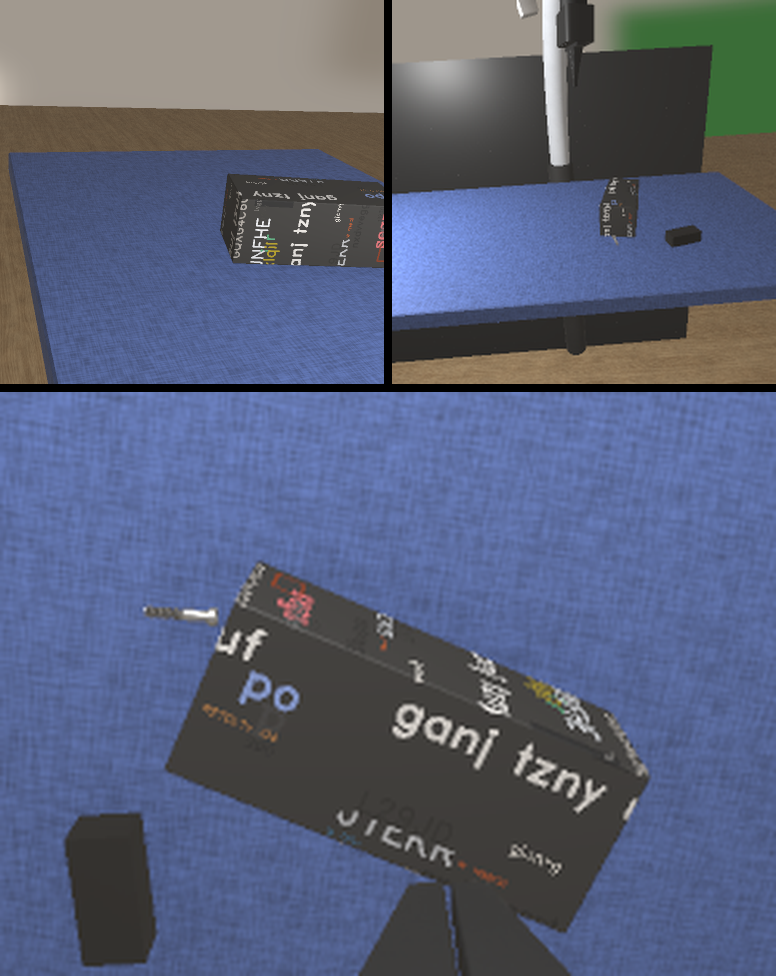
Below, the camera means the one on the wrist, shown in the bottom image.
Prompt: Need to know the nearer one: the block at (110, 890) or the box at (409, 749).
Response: The box.

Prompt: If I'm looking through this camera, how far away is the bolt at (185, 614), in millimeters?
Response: Roughly 409 millimeters.

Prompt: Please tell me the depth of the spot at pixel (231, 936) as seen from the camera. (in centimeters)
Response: Roughly 46.8 centimeters.

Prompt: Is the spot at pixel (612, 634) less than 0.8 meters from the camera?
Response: Yep.

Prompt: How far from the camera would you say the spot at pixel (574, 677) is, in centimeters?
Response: Roughly 42.5 centimeters.

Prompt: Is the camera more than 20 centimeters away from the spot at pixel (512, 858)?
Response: Yep.

